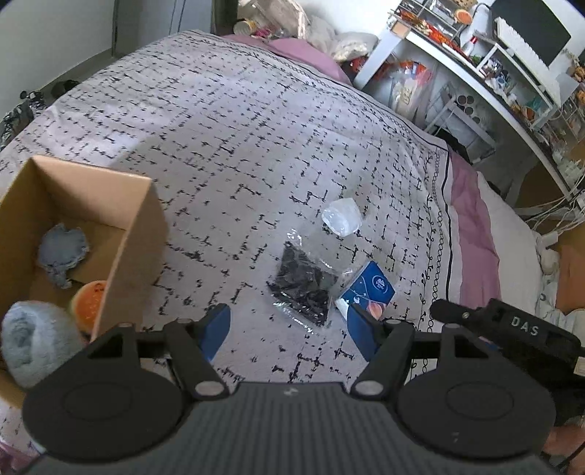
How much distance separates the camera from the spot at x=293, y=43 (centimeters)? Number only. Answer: 60.9
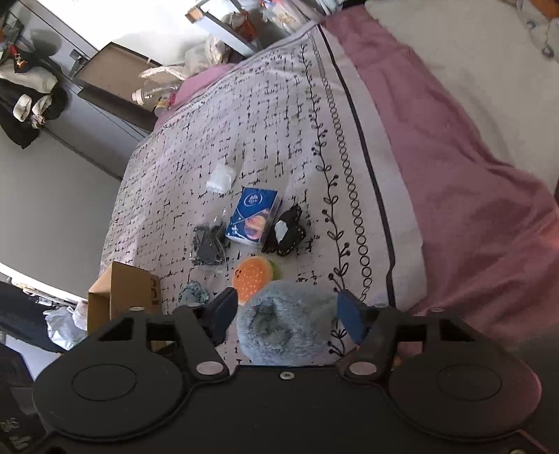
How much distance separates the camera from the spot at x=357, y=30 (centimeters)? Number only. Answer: 39.2
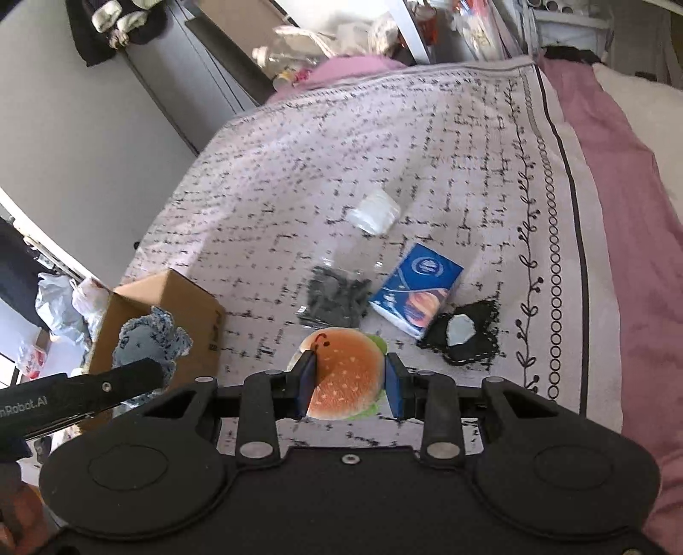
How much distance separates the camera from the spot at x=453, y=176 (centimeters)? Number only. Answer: 34.0
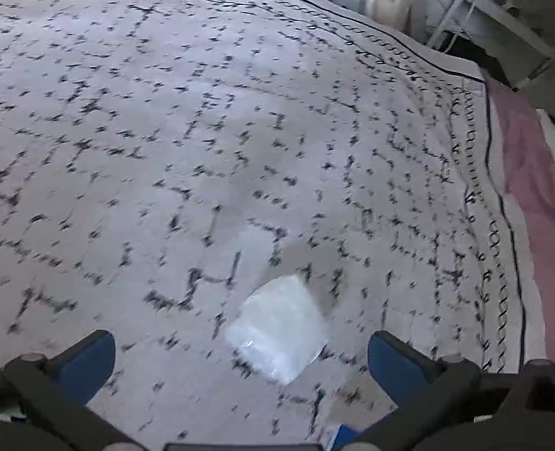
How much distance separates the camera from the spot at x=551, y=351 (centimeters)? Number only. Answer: 28.0
